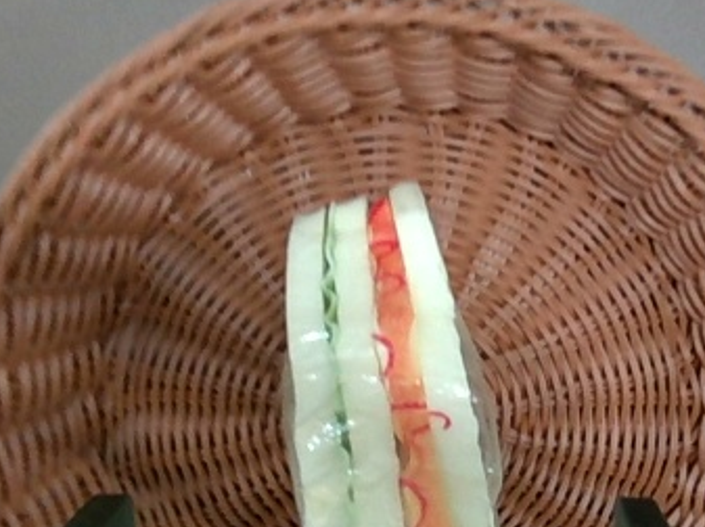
- the sandwich at (394, 429) observed depth: 8.3 inches
- est. distance the spot at (689, 216) to the sandwich at (394, 429): 5.1 inches
- the spot at (95, 208) distance to camera: 10.7 inches
- estimated depth of the spot at (689, 216): 10.4 inches
